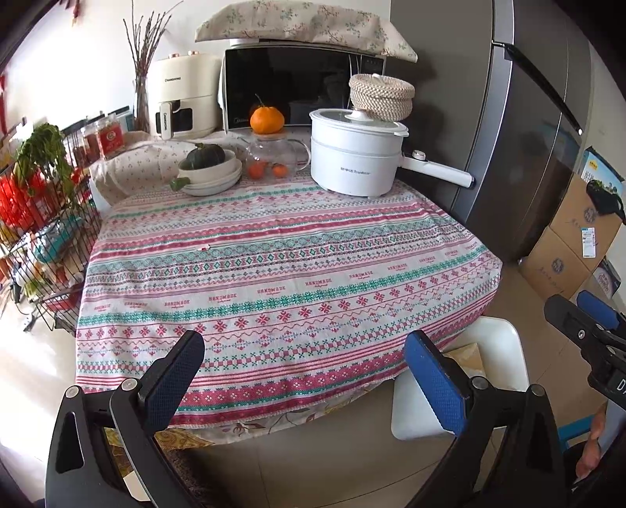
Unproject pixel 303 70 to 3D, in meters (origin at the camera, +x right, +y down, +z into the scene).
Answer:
(-0.008, -0.517, 0.498)

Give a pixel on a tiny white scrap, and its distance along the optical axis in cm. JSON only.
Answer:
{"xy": [204, 248], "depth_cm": 40.2}

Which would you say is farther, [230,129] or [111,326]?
[230,129]

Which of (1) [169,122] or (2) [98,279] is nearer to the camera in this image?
(2) [98,279]

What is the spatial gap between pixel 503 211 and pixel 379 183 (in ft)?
1.579

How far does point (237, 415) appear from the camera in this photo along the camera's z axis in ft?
0.756

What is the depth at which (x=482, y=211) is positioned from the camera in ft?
1.840

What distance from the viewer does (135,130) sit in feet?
1.991

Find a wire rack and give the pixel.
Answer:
(39, 234)

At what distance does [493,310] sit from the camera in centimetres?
72.6

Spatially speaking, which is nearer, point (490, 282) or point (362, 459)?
point (490, 282)

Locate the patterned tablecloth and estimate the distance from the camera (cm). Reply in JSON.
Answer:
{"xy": [274, 265], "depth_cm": 38.5}

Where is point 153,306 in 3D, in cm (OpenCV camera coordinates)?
(-22.4, 6.3, 30.4)

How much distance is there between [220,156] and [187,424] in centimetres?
55.2

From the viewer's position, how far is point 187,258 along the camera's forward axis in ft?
1.254

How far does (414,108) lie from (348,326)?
0.791m

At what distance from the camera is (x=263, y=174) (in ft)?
1.931

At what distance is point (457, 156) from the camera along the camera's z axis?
550mm

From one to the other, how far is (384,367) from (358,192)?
1.276 ft

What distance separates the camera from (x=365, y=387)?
0.297 m

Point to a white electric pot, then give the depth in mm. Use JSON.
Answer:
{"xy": [352, 156], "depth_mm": 470}

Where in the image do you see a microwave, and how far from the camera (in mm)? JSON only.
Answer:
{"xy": [289, 86], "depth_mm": 526}

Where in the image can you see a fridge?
(528, 117)
